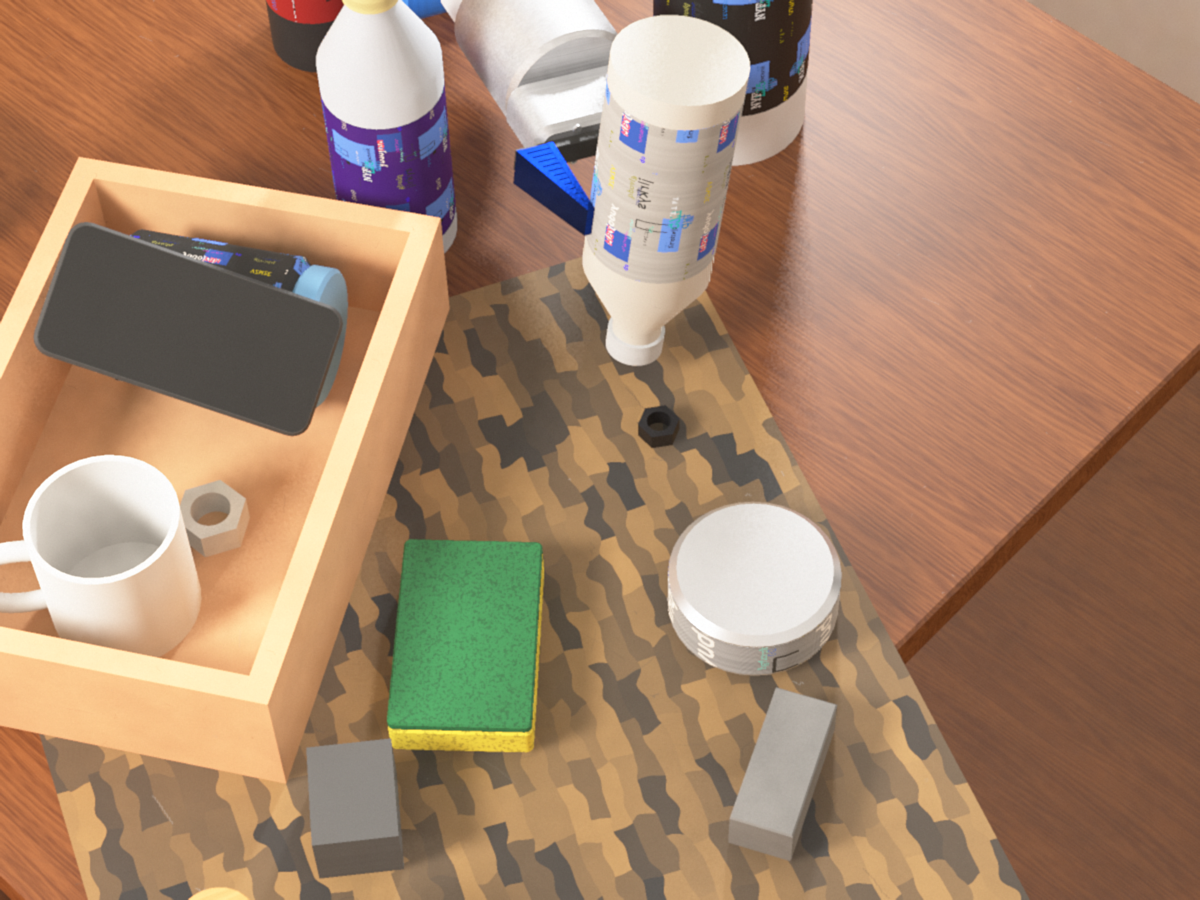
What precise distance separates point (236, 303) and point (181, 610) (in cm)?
15.5

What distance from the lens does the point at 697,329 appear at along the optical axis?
139.3 centimetres

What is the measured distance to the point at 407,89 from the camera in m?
1.313

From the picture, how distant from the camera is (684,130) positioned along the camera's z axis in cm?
120.8

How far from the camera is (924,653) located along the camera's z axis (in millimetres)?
2188

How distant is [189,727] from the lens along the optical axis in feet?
3.968

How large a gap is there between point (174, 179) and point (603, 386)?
0.828 feet

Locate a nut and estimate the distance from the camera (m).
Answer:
(214, 502), 1.317 m

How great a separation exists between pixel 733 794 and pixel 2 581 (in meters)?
0.386

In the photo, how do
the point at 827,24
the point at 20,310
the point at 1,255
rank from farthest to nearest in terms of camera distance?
the point at 827,24 → the point at 1,255 → the point at 20,310

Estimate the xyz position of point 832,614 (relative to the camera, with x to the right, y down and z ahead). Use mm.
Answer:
(114, 80, 1257)

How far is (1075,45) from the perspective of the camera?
1.514 meters

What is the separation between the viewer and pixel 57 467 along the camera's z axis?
1.342m

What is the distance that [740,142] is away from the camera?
1448 mm

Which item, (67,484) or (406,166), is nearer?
(67,484)

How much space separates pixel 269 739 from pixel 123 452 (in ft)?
0.722

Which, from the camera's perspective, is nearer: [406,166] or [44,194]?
[406,166]

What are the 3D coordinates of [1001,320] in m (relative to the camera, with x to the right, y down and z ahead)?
(0.218, -0.070, 1.394)
